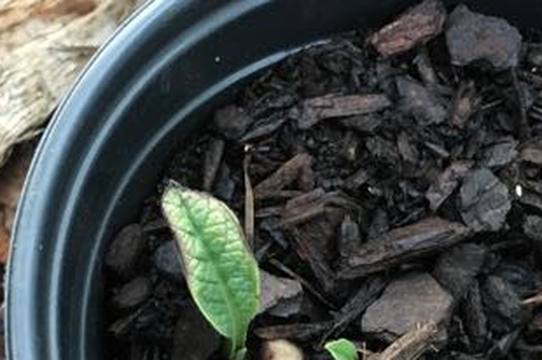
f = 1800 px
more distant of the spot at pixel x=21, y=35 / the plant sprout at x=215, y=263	the spot at pixel x=21, y=35
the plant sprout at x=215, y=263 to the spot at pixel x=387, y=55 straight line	8.3 cm
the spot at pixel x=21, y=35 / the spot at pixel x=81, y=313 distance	12.0 cm
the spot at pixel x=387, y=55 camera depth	45.6 cm
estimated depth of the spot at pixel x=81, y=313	42.1 cm
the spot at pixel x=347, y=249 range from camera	43.8 cm
